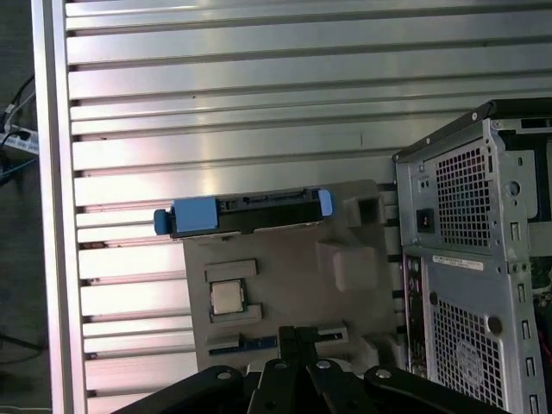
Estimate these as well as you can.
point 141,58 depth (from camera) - 38 cm
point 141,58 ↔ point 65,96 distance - 9 cm
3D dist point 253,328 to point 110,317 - 16 cm
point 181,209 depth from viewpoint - 22 cm
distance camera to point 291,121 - 38 cm
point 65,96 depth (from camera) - 38 cm
